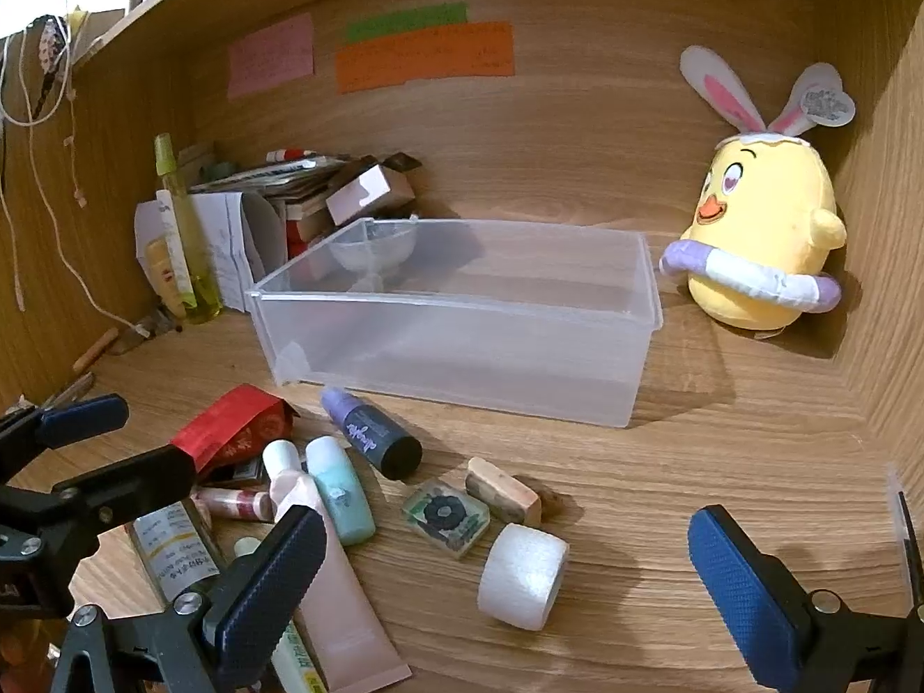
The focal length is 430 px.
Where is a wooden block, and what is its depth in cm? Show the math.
Pixel: (504, 490)
Edge pixels: (465, 472), (541, 519)
Span in pixels = √((541 − 465)² + (519 − 472)²) = 89 px
Actual span ≈ 4.2 cm
Depth = focal length × actual span / span in pixels = 430 × 4.2 / 89 = 20.3 cm
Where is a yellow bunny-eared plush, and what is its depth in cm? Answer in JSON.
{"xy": [765, 255], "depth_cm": 26.5}
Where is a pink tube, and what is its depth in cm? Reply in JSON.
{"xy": [340, 590], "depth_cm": 16.0}
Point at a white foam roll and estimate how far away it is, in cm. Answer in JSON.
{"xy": [522, 584], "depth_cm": 14.3}
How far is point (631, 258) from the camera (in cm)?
33.6
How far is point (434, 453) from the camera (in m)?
0.241
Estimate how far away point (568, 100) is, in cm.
36.2
